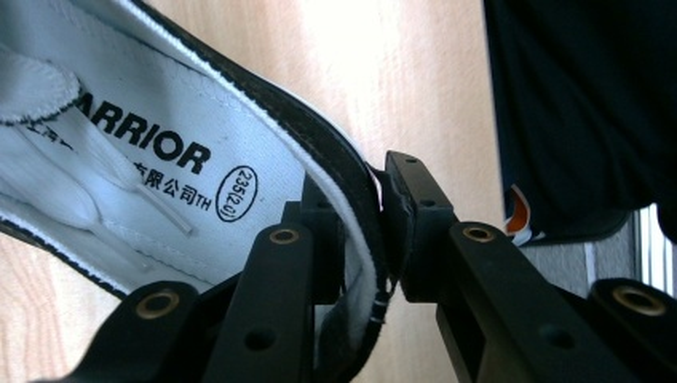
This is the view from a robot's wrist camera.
I'd like to know the distance between the spot at pixel 399,102 and the spot at pixel 63,43. Give it in millimetres.
Answer: approximately 111 millimeters
how far away is the spot at pixel 96,319 from the camera in this shot
Give it in millimetres.
Answer: approximately 129 millimeters
I need to know if the spot at pixel 404,351 is closer than 240 millimeters to the camera. Yes or no?
Answer: yes
Depth reading at the spot at pixel 399,102? Give it in millimetres.
Answer: approximately 134 millimeters
